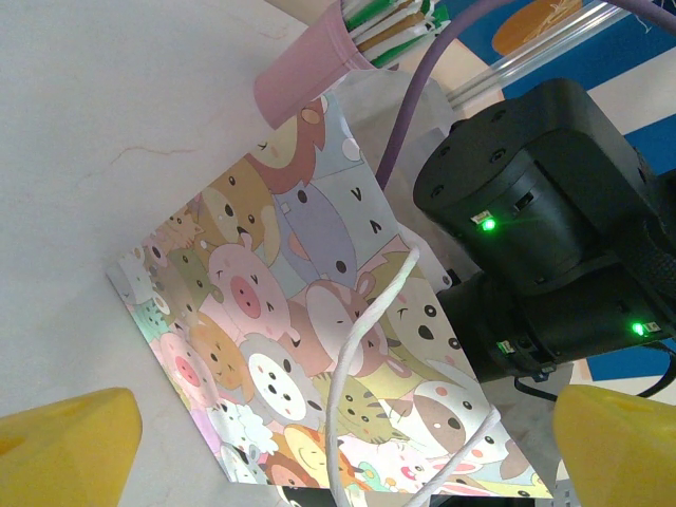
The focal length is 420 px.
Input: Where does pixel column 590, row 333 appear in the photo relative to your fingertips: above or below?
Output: above
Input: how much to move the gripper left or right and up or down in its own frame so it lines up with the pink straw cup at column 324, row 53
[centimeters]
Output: left 2.0 centimeters; up 7.3 centimeters
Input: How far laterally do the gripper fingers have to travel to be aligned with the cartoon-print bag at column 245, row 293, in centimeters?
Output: left 5.4 centimeters
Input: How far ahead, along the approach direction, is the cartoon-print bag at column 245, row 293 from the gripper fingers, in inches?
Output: about 5.0 inches
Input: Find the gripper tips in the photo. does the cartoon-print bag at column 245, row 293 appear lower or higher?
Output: higher
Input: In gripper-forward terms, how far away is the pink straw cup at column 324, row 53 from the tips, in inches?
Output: about 16.9 inches
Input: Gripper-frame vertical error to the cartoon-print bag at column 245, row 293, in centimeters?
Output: down 4.8 centimeters
